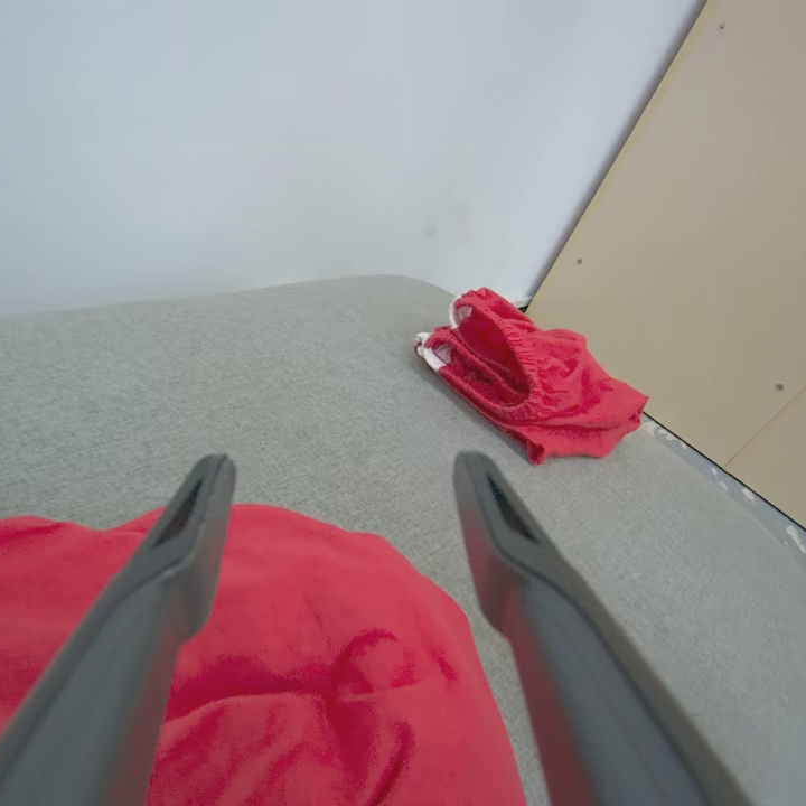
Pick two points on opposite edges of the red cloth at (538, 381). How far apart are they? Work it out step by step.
True span ≈ 15.3 cm
Edge pixels: (454, 303), (611, 449)
Span in pixels = √((611 - 454)² + (449 - 303)²) = 214 px
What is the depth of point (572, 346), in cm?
39.2
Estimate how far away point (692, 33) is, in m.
1.01
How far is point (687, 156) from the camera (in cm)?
105.1
